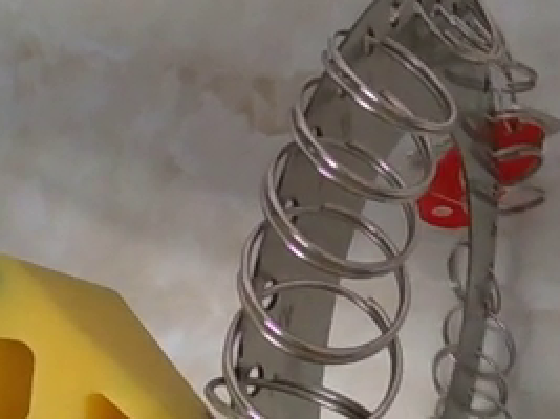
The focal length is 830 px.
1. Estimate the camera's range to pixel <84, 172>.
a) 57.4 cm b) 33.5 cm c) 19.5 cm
b) 33.5 cm
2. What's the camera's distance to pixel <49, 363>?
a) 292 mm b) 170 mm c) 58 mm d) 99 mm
d) 99 mm
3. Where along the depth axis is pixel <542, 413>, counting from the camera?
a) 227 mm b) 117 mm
a) 227 mm
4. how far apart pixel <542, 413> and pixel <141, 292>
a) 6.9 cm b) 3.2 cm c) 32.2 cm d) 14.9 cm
d) 14.9 cm
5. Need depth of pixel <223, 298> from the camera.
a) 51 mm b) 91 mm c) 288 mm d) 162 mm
c) 288 mm
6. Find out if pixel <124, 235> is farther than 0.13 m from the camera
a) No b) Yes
b) Yes
